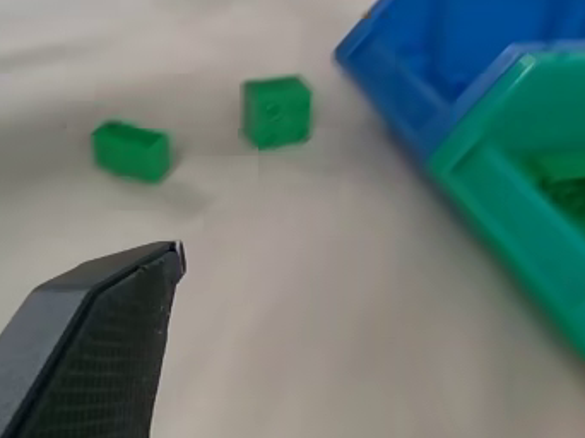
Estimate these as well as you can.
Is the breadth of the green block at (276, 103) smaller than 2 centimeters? no
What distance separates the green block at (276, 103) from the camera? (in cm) Its depth is about 34.1 centimeters.
